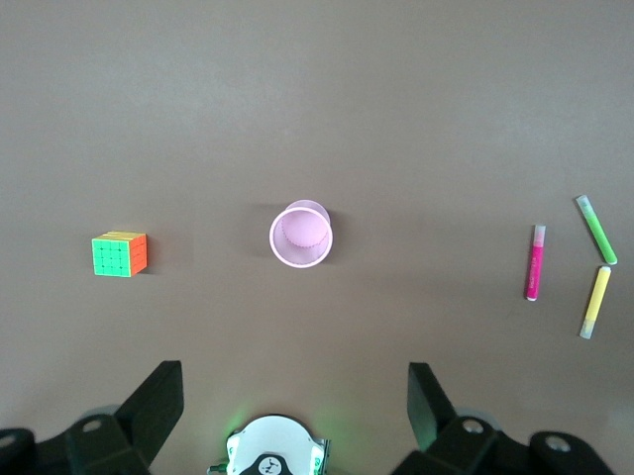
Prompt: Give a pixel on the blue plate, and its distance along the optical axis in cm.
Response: No blue plate in view, so I can't say.

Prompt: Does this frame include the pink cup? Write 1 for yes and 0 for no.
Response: 1

